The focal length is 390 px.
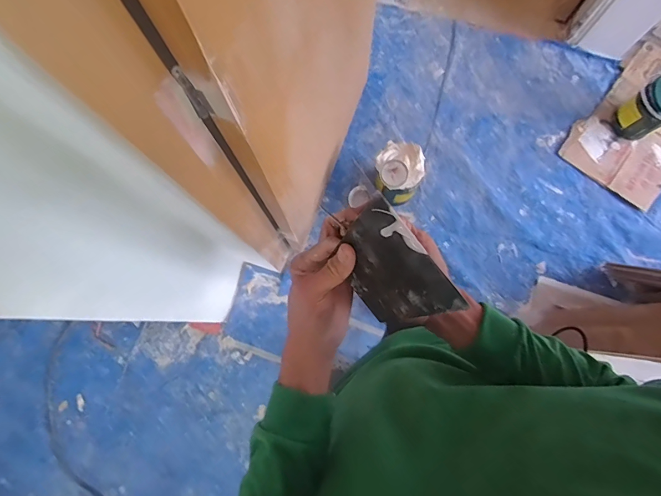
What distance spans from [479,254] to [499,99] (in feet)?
2.291

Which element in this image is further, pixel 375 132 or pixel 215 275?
pixel 375 132

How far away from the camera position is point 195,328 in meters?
1.467

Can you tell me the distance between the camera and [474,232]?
5.073 ft

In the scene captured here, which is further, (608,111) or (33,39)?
(608,111)

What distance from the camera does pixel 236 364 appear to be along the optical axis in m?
1.447

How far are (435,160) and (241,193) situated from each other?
105.1cm

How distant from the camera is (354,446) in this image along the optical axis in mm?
347

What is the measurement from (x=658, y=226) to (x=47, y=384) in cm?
242.1

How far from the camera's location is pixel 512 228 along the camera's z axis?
1.547 m

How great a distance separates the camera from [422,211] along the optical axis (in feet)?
5.116

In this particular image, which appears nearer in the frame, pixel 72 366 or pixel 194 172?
pixel 194 172

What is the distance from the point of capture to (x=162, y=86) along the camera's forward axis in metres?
0.440

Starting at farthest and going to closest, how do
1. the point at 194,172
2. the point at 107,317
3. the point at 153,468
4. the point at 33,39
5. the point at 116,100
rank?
the point at 153,468 → the point at 107,317 → the point at 194,172 → the point at 116,100 → the point at 33,39

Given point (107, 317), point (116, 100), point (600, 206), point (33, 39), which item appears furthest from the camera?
point (600, 206)

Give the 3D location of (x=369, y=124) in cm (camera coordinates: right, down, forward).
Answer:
(16.3, -52.2, 163.7)

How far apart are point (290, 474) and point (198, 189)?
15.78 inches

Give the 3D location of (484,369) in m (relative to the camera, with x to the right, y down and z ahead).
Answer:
(0.166, 0.131, 0.416)

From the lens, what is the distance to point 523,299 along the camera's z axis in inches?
58.53

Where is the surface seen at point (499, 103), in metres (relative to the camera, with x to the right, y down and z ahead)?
(0.729, -0.624, 1.669)

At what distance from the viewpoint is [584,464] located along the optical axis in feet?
0.719

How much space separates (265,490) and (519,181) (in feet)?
5.199

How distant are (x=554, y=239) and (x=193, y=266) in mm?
1361
